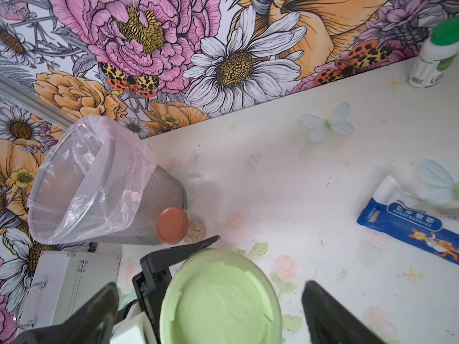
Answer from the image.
The axial distance from the jaws to the brown-lidded jar is 11 in.
The light green lid appears at a camera distance of 5 in.
Measured sideways from the fingers, the position of the brown-lidded jar is 4 in left.
